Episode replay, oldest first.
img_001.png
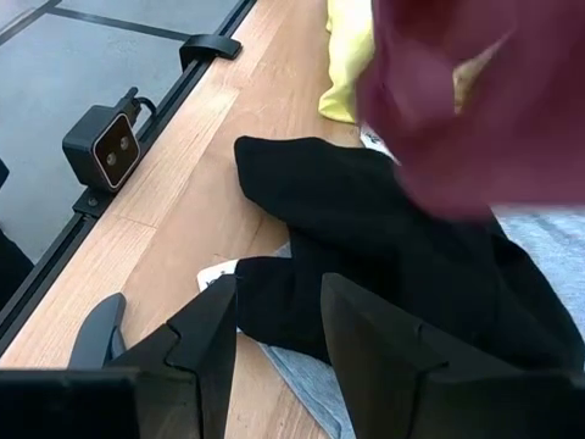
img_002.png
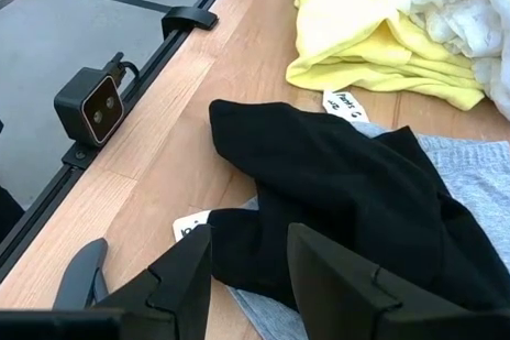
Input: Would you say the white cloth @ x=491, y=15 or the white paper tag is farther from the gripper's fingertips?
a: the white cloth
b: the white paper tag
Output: a
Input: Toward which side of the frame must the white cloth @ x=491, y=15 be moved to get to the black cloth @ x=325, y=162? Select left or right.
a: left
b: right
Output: a
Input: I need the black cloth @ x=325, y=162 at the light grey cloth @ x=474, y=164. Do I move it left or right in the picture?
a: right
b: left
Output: a
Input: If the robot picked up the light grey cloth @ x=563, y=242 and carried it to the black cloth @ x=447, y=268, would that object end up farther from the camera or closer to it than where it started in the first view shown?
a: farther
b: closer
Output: b
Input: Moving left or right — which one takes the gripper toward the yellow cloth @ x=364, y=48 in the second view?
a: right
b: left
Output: a
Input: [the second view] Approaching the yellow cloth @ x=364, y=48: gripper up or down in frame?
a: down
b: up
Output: b
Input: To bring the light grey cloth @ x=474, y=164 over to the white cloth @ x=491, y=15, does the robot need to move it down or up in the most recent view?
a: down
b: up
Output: b
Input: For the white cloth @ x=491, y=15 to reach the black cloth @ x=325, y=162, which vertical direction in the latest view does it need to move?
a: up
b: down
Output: b
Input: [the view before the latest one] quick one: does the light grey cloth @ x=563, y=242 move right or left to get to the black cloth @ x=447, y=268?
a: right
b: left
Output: b
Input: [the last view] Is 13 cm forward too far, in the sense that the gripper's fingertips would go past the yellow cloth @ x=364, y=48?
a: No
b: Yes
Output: a
